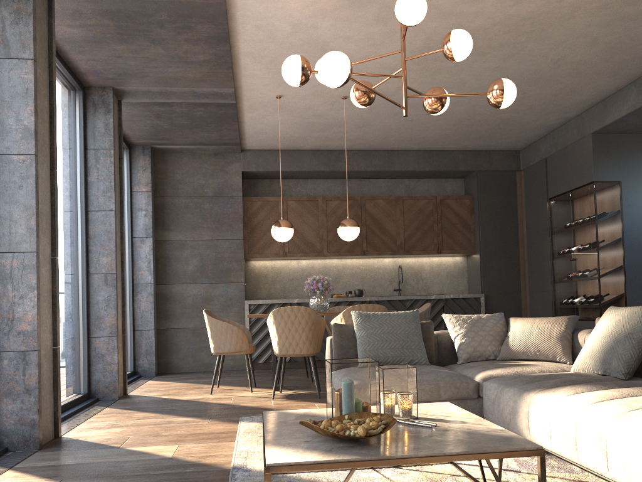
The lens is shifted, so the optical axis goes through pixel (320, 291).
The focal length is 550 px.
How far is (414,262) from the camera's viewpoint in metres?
8.43

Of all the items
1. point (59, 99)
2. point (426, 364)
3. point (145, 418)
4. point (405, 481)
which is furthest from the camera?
point (59, 99)

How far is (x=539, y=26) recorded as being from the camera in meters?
4.53

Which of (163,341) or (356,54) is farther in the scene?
(163,341)

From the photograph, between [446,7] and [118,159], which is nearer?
[446,7]

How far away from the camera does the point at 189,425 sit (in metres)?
3.95

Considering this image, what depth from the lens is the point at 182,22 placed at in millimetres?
4201

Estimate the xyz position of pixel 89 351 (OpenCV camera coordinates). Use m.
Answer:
(-2.18, 0.57, 5.23)

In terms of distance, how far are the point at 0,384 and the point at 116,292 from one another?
2.04 m

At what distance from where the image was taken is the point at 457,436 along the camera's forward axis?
2.03 metres

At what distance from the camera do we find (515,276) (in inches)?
318

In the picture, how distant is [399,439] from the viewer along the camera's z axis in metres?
2.01

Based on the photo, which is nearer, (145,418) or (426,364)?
(426,364)

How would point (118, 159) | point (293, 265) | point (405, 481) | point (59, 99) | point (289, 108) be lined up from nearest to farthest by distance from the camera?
1. point (405, 481)
2. point (59, 99)
3. point (118, 159)
4. point (289, 108)
5. point (293, 265)

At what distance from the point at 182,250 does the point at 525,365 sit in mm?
5145

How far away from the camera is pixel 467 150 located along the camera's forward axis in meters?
8.08

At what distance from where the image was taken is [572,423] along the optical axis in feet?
8.04

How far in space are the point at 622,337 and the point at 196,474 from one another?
7.84 feet

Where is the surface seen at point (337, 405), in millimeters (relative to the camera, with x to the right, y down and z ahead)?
(67, 457, 2236)

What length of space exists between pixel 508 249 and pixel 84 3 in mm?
6225

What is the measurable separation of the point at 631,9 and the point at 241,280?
5.25 m

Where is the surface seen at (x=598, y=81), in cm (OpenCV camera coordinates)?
(285, -216, 569)

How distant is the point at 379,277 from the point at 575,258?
2.72 metres
